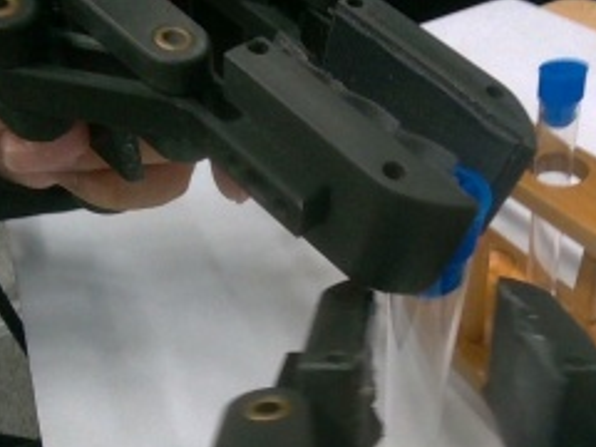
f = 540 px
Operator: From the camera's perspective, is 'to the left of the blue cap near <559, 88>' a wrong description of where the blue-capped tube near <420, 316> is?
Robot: no
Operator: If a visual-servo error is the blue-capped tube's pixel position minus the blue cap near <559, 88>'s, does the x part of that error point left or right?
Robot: left
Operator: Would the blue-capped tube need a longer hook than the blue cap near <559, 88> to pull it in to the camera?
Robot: no
